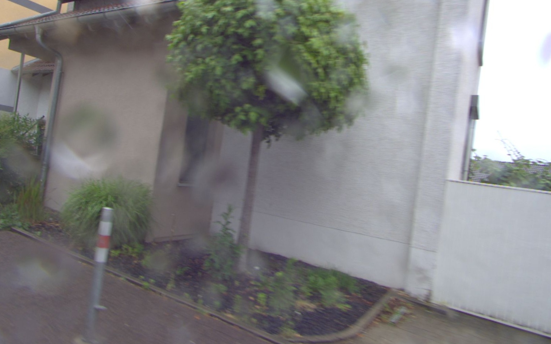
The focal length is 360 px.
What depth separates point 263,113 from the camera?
396 centimetres

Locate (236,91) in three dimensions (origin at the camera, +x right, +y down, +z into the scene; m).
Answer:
(-0.42, -0.82, 3.77)

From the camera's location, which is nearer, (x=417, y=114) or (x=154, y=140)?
(x=417, y=114)

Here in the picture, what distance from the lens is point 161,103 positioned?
5.68 metres

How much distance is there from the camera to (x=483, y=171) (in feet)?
31.6

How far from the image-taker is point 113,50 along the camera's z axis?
21.1 feet

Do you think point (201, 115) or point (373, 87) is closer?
point (201, 115)

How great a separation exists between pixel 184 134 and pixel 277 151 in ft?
5.34

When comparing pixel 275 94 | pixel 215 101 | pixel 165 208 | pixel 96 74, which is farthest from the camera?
pixel 96 74

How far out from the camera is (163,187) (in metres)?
5.79

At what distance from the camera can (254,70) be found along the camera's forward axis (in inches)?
148

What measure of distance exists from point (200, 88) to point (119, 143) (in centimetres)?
298

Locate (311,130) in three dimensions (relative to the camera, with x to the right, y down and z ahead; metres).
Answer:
(0.43, -0.47, 4.26)

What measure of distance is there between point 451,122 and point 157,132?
4.30 m

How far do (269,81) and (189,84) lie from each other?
890mm

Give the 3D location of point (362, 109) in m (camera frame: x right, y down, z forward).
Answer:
(1.14, -0.80, 4.77)

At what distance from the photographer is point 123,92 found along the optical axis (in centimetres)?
619

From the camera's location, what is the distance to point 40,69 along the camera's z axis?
40.1ft

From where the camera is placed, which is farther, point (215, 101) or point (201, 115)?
point (201, 115)

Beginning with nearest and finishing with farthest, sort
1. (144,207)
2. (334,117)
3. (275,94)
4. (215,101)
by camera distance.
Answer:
(215,101), (275,94), (334,117), (144,207)

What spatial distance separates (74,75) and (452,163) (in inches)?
274

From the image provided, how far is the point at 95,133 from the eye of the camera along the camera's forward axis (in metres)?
6.51

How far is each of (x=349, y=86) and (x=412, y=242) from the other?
2.31 metres
